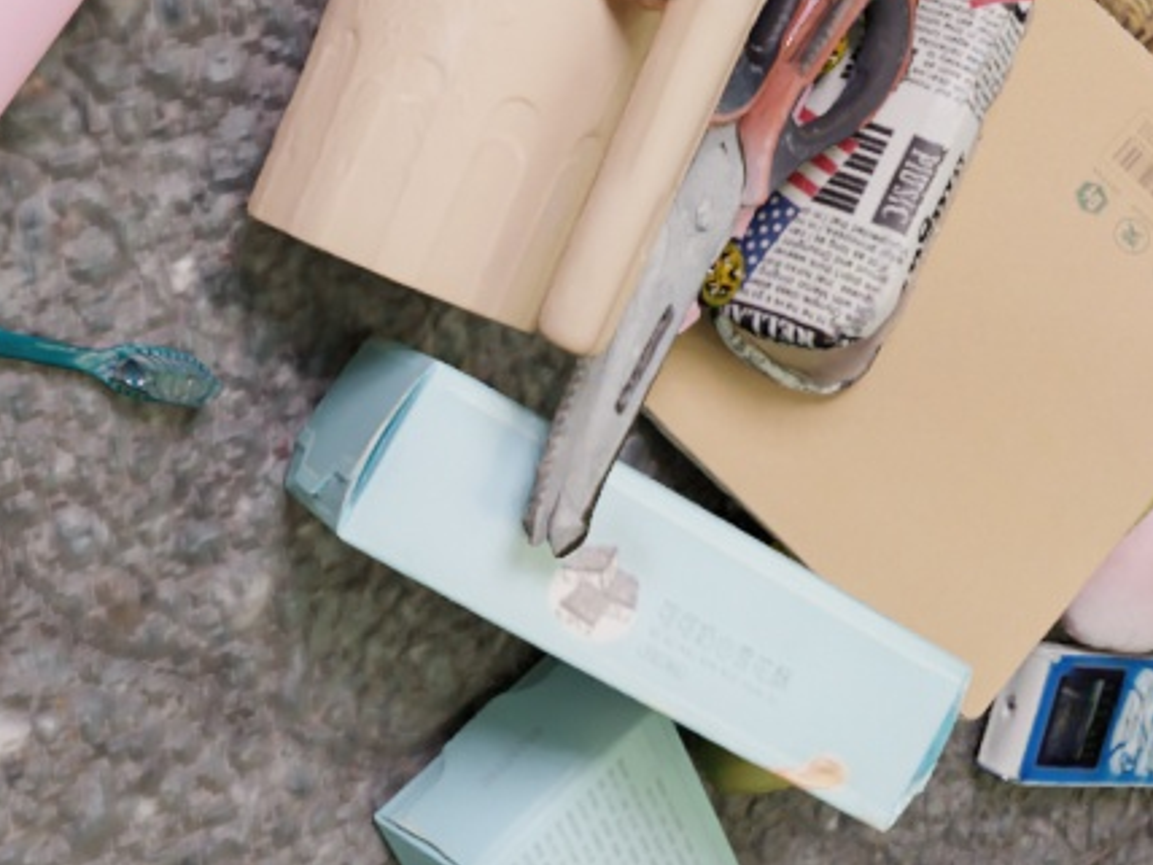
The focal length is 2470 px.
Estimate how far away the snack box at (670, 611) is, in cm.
64.6
